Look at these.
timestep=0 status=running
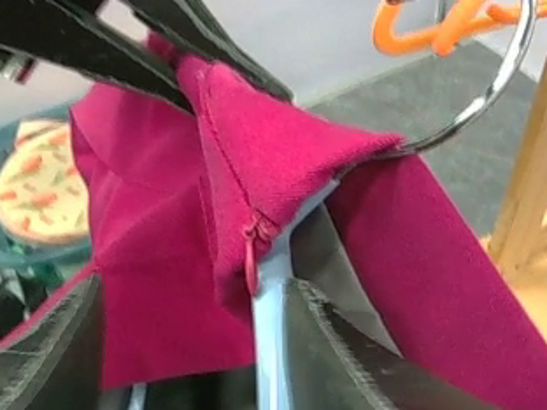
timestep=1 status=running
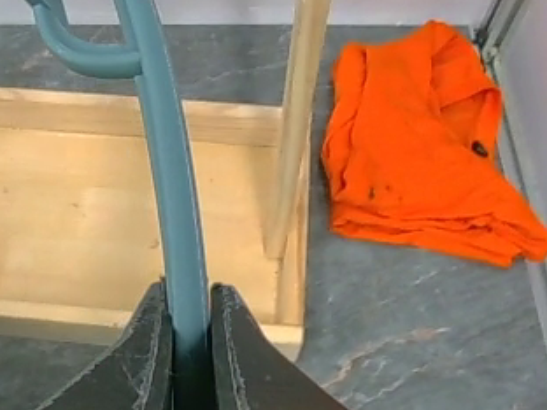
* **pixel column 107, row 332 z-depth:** 56.5 centimeters
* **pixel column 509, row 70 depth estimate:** 80.5 centimeters
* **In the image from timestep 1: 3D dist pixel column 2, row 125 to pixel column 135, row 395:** 66.5 centimeters
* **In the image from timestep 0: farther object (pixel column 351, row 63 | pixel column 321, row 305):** pixel column 351, row 63
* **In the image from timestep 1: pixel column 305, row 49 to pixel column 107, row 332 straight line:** 29.6 centimeters
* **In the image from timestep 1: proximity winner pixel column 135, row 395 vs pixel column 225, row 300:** pixel column 135, row 395
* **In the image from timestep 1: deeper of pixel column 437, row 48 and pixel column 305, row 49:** pixel column 437, row 48
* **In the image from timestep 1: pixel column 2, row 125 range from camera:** 68.6 centimeters
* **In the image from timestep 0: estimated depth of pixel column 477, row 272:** 17.2 centimeters
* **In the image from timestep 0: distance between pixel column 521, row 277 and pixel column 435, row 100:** 30.7 centimeters
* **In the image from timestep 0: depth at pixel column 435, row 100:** 95.4 centimeters
